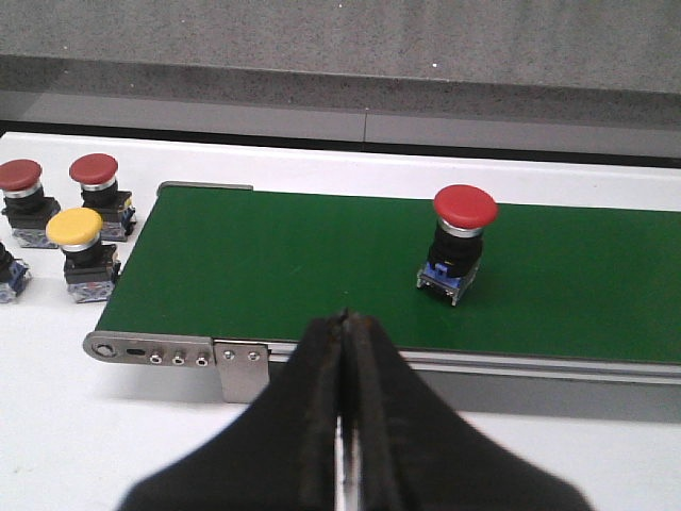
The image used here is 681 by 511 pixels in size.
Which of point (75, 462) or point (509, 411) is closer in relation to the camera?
point (75, 462)

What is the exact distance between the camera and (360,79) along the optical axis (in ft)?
1.762

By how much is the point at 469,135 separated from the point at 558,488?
55.8cm

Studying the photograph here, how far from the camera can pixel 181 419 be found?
0.359 metres

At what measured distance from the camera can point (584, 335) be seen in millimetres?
338

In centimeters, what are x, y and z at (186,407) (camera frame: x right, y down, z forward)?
(-10.8, 12.2, 36.5)

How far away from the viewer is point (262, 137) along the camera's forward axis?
1.991 ft

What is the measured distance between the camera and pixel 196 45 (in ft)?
1.864

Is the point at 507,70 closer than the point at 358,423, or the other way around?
the point at 358,423

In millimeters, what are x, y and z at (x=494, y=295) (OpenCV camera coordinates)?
(105, 44, 361)

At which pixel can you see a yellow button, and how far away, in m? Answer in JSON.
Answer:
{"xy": [80, 250], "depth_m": 0.389}

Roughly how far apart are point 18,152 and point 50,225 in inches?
9.76

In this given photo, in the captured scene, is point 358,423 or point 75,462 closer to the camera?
point 358,423

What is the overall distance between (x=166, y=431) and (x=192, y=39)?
41.4 cm

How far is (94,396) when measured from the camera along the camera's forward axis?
0.368 m

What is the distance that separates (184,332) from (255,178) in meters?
0.261

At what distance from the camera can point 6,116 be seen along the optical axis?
0.602 m

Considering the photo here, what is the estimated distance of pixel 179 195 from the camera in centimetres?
42.7
